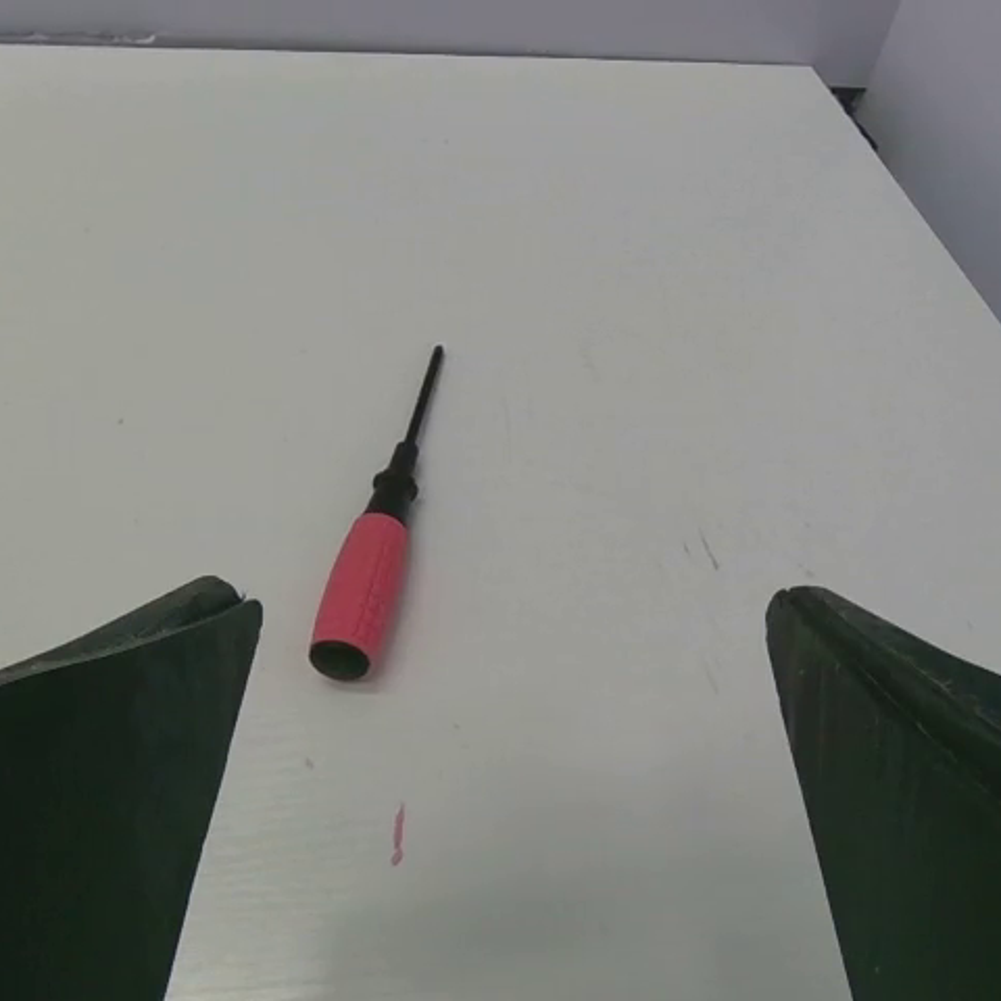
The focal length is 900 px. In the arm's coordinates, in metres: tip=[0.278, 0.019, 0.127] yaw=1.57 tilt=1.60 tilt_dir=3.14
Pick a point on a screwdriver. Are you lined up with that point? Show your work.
Screwdriver: pixel (365, 570)
Spot straight below the gripper: (478, 868)
Offset right in the picture ≈ -0.039 m
Offset up in the picture ≈ 0.085 m
Picture right, in the arm's axes = (cos(yaw), sin(yaw)) = (cos(1.57), sin(1.57)) = (0.001, 1.000)
Picture up, in the arm's axes = (-sin(yaw), cos(yaw)) = (-1.000, 0.001)
Move = offset right · picture right + offset up · picture up = -0.039 · (0.001, 1.000) + 0.085 · (-1.000, 0.001) = (-0.085, -0.039) m
Target = tip + move = (0.278, 0.019) + (-0.085, -0.039) = (0.193, -0.020) m
Distance to move = √((-0.085)² + (-0.039)²) = 0.094 m
Lined up (within 0.02 m)? 0.094 ≥ 0.02, so no
